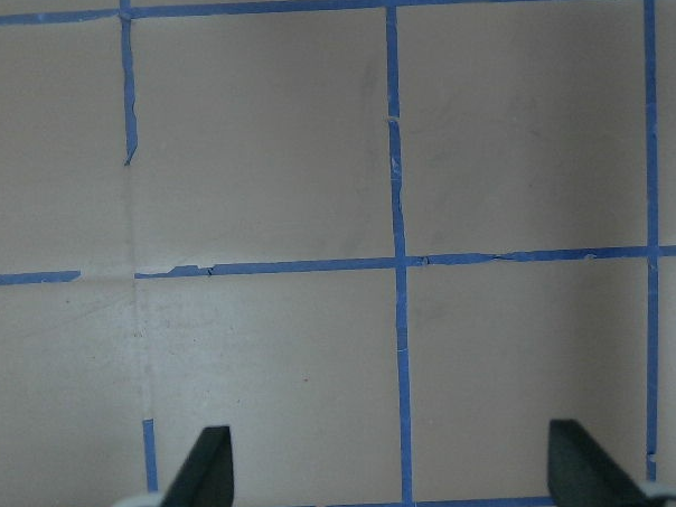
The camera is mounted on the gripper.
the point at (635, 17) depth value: 0.460 m
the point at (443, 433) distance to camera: 0.497 m
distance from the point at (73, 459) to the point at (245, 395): 0.180 m
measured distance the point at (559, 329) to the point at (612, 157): 0.168 m
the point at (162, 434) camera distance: 0.505 m
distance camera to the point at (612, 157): 0.471 m
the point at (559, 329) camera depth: 0.486 m
